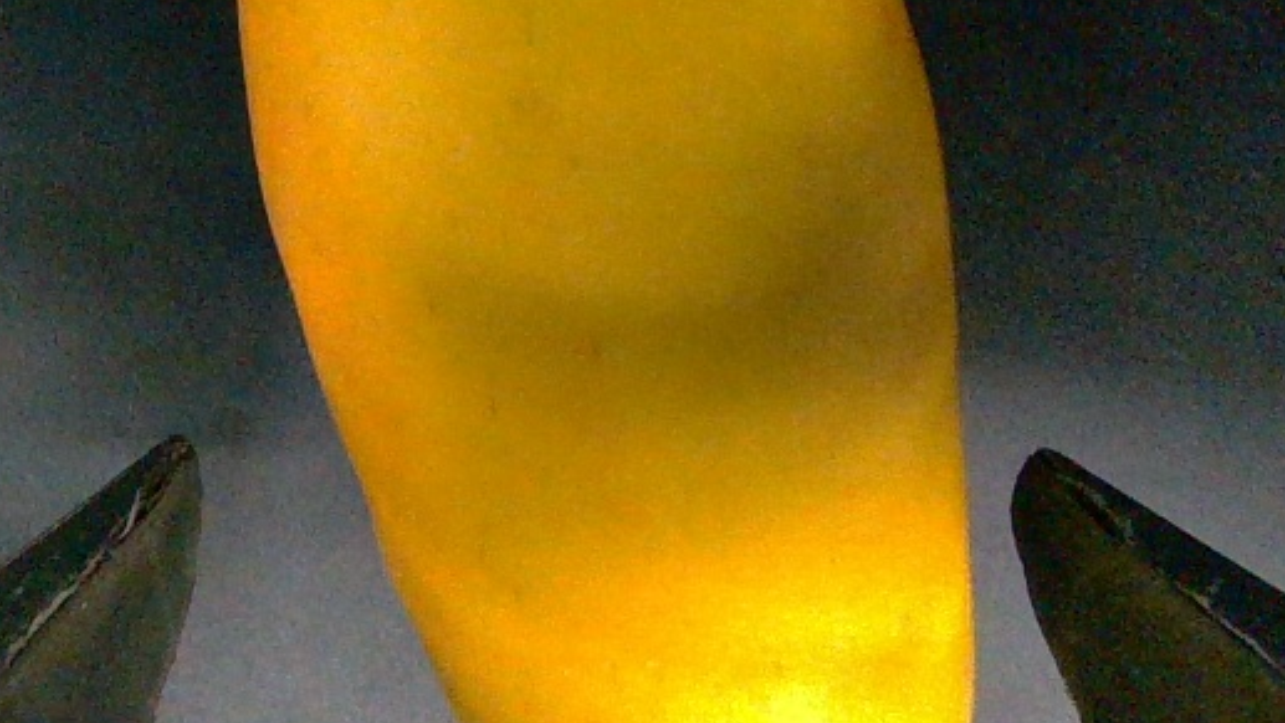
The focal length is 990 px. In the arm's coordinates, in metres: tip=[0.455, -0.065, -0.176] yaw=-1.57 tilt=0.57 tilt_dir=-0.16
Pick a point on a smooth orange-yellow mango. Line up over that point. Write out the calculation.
Smooth orange-yellow mango: at (600, 272)
Where the gripper would land: (603, 479)
Error right in the image ≈ -0.007 m
Error up in the image ≈ 0.020 m
Image right, in the arm's axes = (cos(yaw), sin(yaw)) = (cos(-1.57), sin(-1.57)) = (0.001, -1.000)
Image up, in the arm's axes = (-sin(yaw), cos(yaw)) = (1.000, 0.001)
Move = error right × image right + error up × image up = -0.007 × (0.001, -1.000) + 0.020 × (1.000, 0.001) = (0.020, 0.007) m
Goal = tip + move = (0.455, -0.065) + (0.020, 0.007) = (0.475, -0.058) m
Length of the move = √(0.020² + 0.007²) = 0.021 m
Lined up already (within 0.02 m)? 0.021 ≥ 0.02, so no
